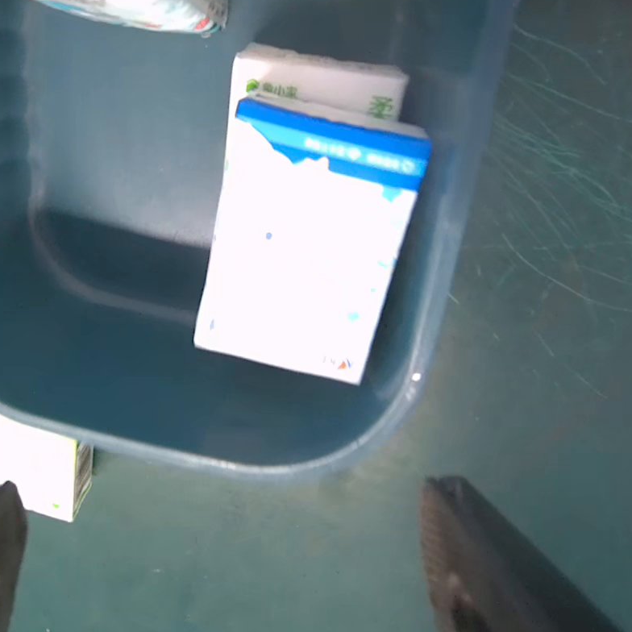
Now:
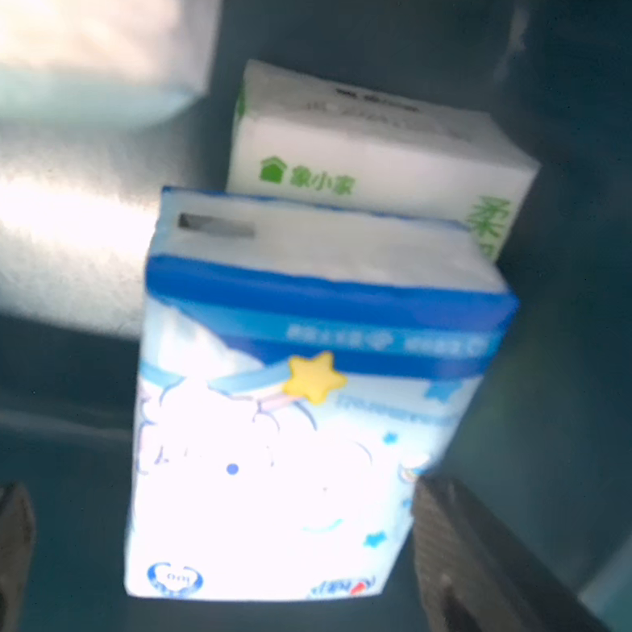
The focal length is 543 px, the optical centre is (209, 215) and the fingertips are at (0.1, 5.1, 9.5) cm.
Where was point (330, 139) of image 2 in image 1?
[283, 65]
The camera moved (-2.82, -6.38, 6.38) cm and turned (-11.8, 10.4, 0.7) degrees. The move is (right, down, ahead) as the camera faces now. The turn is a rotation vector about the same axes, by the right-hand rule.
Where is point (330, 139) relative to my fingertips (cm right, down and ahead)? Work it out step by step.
Same point in image 1: (283, 65)
Lens distortion: small, but non-square pixels can throw off triangulation
Estimated depth ~ 8.5 cm
Right of the camera = (x - centre x) * depth / focal length = (330 - 209) * 8.5 / 543 = 1.9 cm
Down from the camera = (y - centre y) * depth / focal length = (139 - 215) * 8.5 / 543 = -1.2 cm
Offset = (right, down, depth) - fingertips = (1.9, -1.2, 8.5) - (0.1, 5.1, 9.5) = (1.8, -6.3, -1.0) cm
Between the fingers? no
